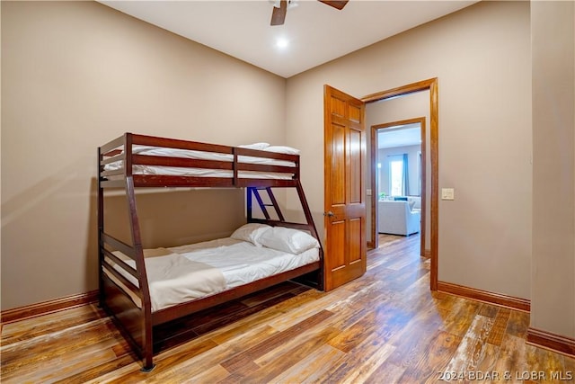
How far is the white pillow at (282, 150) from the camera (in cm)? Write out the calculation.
Edges: (264, 148), (299, 152)
Actual span ≈ 39.3 cm
Apparent span = √((299 − 264)² + (152 − 148)²) = 35 px
Focal length ≈ 270 px
Depth = focal length × actual span / apparent span = 270 × 39.3 / 35 = 303.2 cm
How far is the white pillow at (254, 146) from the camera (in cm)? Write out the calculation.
Edges: (238, 145), (269, 145)
Actual span ≈ 34.6 cm
Apparent span = 269 − 238 = 31 px
Depth = focal length × actual span / apparent span = 270 × 34.6 / 31 = 301.4 cm
